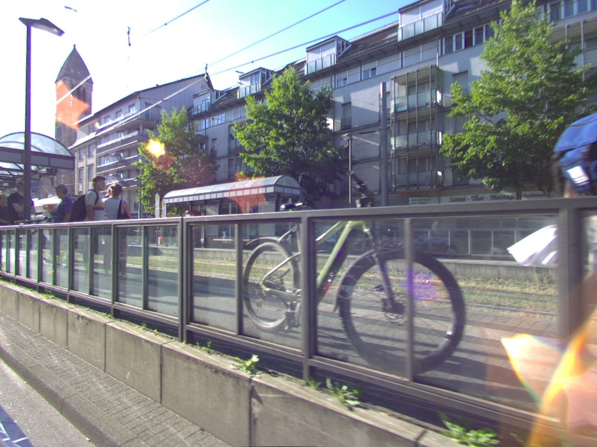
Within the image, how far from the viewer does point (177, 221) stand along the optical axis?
2658mm

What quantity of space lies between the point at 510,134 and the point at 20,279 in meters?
20.8

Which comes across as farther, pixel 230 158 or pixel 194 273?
pixel 230 158

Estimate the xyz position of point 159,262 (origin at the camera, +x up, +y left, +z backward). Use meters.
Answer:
(-1.46, 5.43, -14.30)

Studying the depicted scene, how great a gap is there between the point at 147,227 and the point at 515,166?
2300 cm

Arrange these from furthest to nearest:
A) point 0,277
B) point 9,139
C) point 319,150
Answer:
point 319,150 > point 9,139 > point 0,277

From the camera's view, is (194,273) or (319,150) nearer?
(194,273)

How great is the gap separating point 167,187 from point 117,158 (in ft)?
64.3

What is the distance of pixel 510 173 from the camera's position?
2050cm

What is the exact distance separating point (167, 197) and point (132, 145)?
52.0ft

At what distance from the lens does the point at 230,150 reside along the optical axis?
39573 millimetres

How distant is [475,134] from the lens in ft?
63.1

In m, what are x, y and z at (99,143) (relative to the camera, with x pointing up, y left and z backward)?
(11.63, 29.86, -54.65)

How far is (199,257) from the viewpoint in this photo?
16.8 m

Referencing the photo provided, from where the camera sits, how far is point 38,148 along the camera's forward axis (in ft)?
32.2

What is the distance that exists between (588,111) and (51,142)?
10.5 meters

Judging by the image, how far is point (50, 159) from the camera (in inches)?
349

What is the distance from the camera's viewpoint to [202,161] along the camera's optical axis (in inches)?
1448

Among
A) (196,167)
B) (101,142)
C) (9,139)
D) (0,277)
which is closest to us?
(0,277)

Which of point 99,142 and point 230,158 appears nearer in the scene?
point 230,158

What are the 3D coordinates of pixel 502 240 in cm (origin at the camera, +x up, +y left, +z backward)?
(-109, -1342, -2511)

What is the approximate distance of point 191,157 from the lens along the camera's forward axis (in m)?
38.6

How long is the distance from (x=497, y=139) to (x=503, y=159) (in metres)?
5.12
